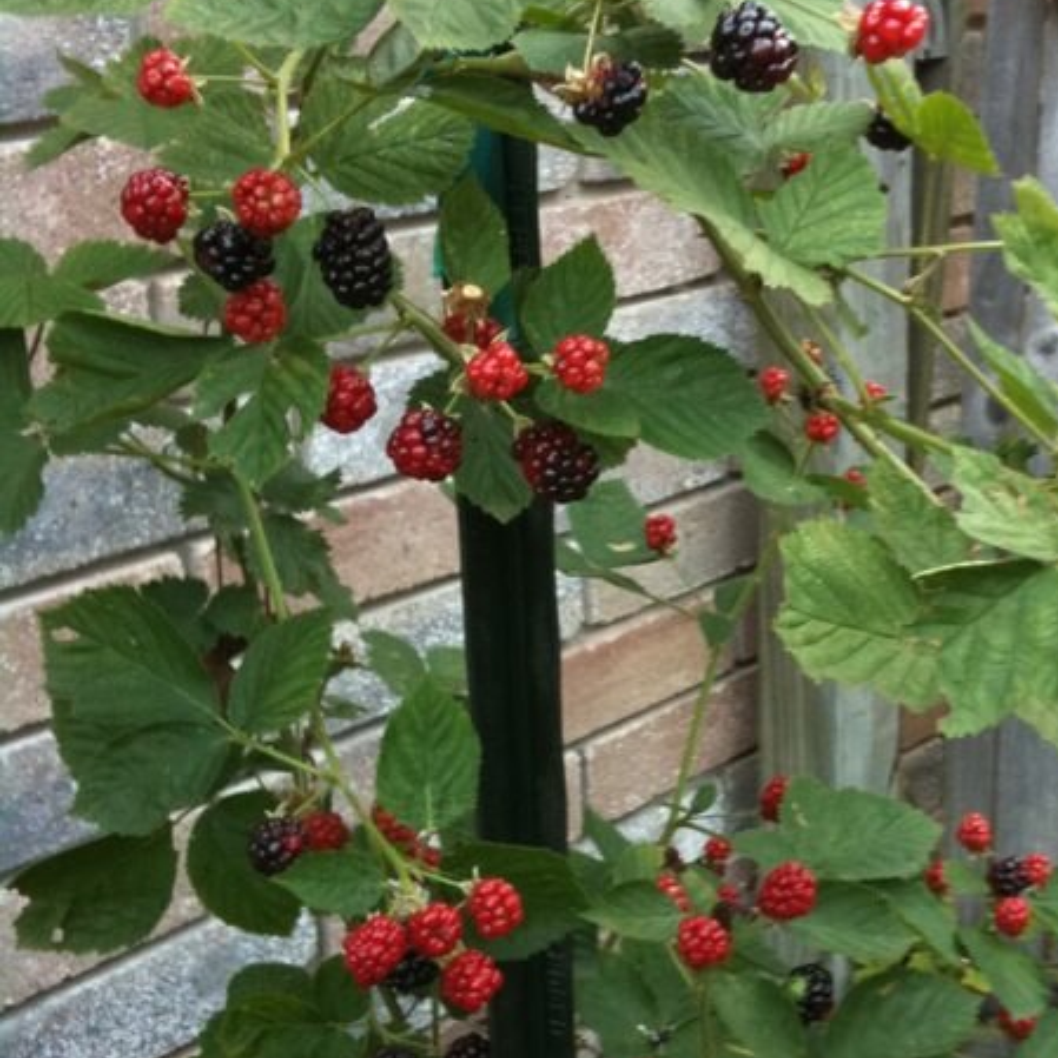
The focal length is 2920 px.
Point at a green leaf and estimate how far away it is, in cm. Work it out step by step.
Position in the image: (130, 710)
Opposite edges: (95, 590), (163, 823)
Span in the image = √((163 − 95)² + (823 − 590)²) = 243 px
Actual span ≈ 10.7 cm
Distance = focal length × actual span / span in the image = 2920 × 10.7 / 243 = 128.6 cm
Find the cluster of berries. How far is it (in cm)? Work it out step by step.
Position in the image: (439, 943)
Opposite edges: (345, 962), (519, 924)
Span in the image = √((519 − 345)² + (962 − 924)²) = 178 px
Actual span ≈ 7.4 cm
Distance = focal length × actual span / span in the image = 2920 × 7.4 / 178 = 121.4 cm
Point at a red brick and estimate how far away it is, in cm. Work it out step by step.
Position in the image: (660, 748)
Opposite edges: (587, 792), (755, 698)
Span in the image = √((755 − 587)² + (792 − 698)²) = 193 px
Actual span ≈ 14.4 cm
Distance = focal length × actual span / span in the image = 2920 × 14.4 / 193 = 217.9 cm
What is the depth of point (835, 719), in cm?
220.9
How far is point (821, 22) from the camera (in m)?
1.156
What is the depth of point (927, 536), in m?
1.264
